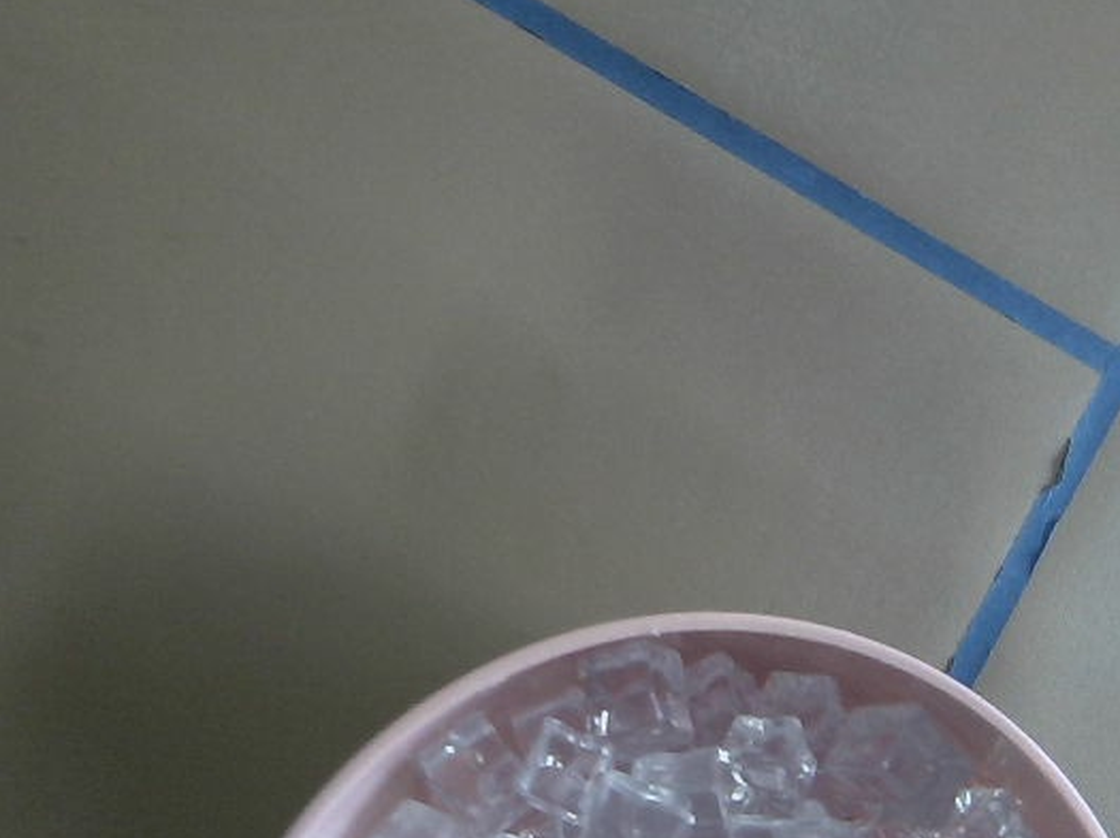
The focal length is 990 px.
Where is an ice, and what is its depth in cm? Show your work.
Pixel: (771, 760)
Edge pixels: (770, 717), (770, 815)
Span in pixels = 815 - 717 = 98 px
True span ~ 2.3 cm
Distance from the camera = focal length * true span / span in pixels = 990 * 2.3 / 98 = 23.2 cm
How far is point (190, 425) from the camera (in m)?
0.288
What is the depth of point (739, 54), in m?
0.303
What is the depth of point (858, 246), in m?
0.307
